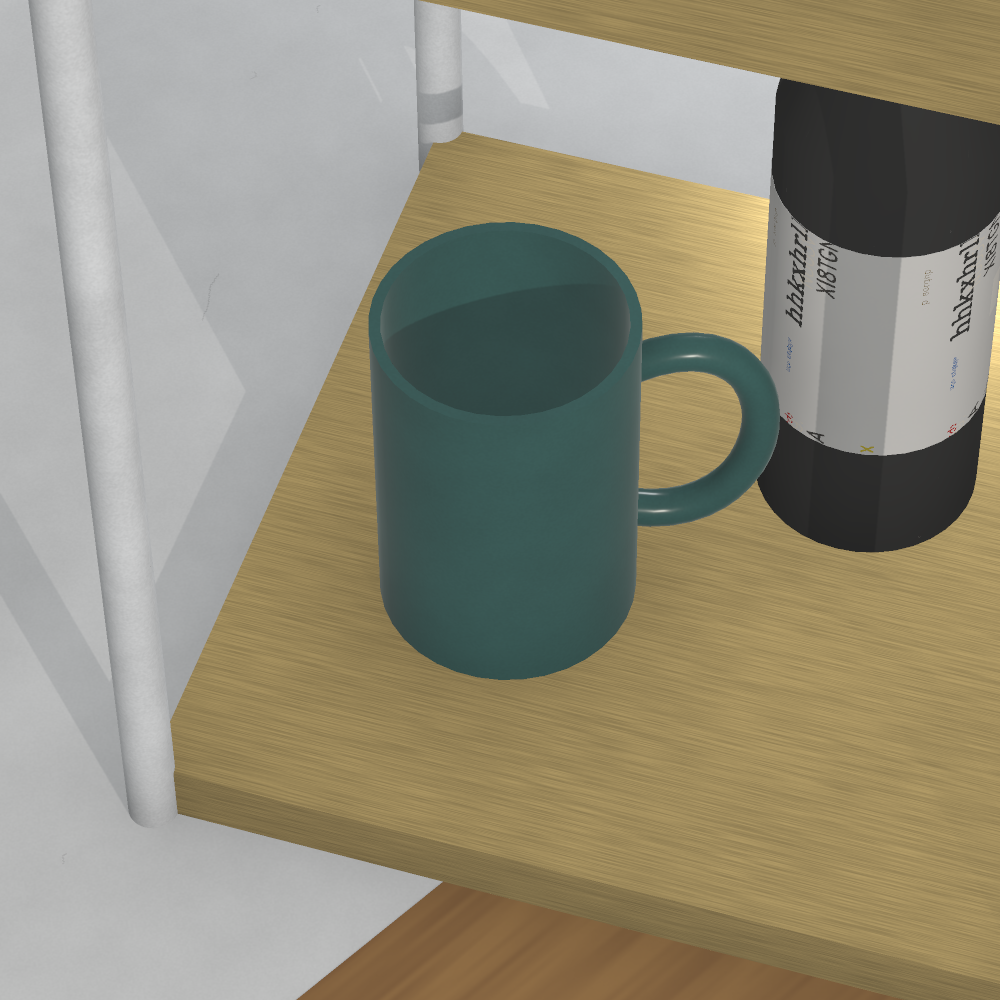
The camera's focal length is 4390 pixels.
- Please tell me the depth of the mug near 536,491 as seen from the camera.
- Somewhere near 42.8 inches.
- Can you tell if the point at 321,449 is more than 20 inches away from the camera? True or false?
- True.
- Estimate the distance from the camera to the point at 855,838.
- Estimated at 43.7 inches.
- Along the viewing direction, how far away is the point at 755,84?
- 51.5 inches, roughly.
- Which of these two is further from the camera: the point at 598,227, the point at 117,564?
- I'd go with the point at 598,227.
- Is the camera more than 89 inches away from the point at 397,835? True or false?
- False.
